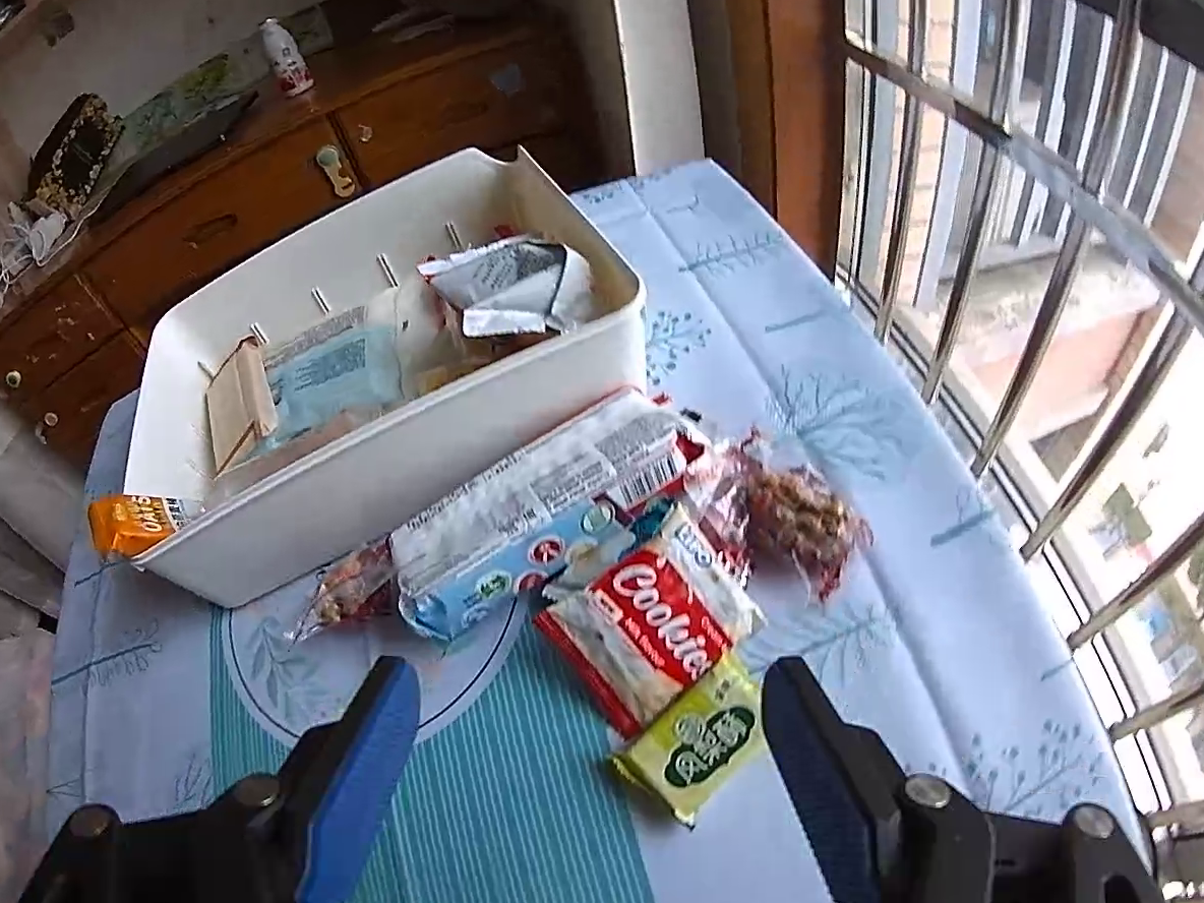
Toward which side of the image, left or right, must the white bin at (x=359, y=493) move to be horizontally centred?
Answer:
right
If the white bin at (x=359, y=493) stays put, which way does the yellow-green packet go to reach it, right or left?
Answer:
left
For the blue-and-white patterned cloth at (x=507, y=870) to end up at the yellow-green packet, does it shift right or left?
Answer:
right
